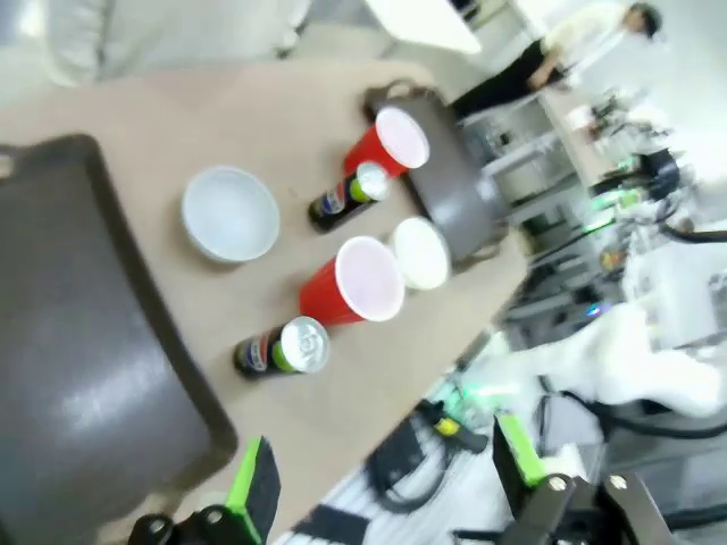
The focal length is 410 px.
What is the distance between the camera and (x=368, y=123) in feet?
2.354

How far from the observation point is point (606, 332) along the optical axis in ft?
2.435

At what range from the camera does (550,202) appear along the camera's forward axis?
227.2 cm

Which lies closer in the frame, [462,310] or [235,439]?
[235,439]

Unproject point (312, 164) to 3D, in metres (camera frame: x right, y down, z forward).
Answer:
(-0.075, -0.171, 0.597)

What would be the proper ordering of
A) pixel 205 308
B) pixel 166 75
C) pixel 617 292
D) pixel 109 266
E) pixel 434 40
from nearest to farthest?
pixel 109 266 → pixel 205 308 → pixel 166 75 → pixel 434 40 → pixel 617 292

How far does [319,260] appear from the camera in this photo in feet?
1.820

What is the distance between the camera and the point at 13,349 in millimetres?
274

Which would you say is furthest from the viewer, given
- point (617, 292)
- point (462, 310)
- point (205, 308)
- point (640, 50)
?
point (640, 50)

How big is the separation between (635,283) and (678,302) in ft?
1.147

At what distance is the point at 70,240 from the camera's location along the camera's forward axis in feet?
1.117

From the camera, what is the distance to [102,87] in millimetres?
401

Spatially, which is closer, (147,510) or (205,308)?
(147,510)

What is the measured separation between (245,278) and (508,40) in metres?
3.902

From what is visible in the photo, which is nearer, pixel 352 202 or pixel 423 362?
pixel 352 202

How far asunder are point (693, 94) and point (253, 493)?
476.1 centimetres

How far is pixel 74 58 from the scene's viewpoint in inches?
17.19

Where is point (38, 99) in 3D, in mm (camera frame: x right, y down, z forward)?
(-379, -210, 338)

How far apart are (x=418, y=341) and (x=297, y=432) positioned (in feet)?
0.850

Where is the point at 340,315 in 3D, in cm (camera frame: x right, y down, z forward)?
(-2.5, 4.0, 45.4)

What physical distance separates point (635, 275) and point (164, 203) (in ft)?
8.435

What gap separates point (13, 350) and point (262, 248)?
0.945ft

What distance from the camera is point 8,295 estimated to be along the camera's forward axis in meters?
0.282
